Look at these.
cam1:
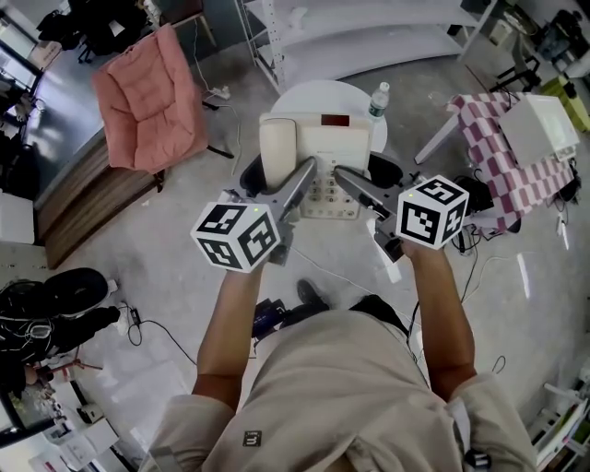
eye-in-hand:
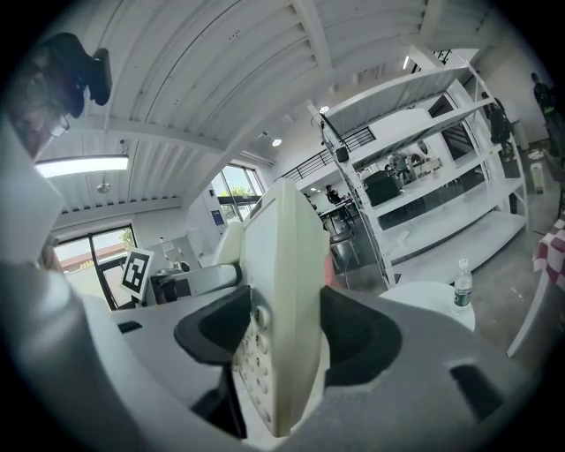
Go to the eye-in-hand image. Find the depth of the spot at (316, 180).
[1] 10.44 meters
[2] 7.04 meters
2
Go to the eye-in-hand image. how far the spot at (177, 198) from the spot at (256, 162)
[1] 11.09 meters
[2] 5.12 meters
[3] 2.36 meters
2
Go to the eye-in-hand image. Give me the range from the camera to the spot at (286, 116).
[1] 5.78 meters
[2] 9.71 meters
1
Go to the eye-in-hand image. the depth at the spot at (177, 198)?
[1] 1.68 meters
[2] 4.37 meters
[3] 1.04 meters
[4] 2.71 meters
4
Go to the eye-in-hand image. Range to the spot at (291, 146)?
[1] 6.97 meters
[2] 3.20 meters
1
